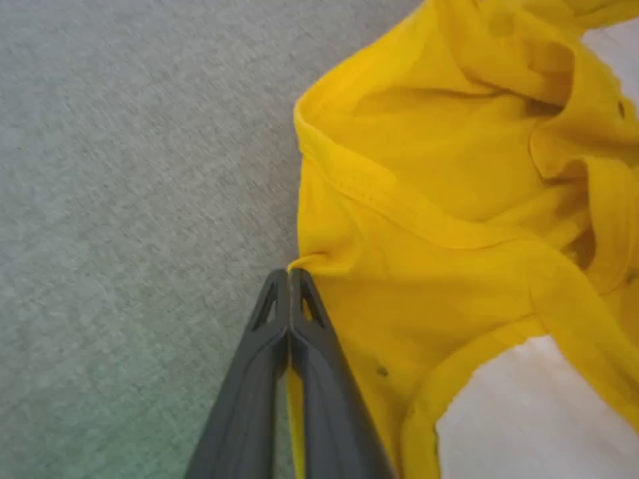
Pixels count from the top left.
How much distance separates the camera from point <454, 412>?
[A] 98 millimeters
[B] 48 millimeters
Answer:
[A]
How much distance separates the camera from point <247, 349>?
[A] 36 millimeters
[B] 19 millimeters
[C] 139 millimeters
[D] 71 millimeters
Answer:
[D]
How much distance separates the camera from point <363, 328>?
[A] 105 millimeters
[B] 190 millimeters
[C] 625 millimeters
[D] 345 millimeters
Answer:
[A]
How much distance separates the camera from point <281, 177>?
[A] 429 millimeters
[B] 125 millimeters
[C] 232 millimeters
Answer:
[B]
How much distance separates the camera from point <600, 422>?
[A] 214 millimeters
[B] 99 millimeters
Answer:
[B]
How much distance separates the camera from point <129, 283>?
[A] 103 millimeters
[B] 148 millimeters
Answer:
[A]
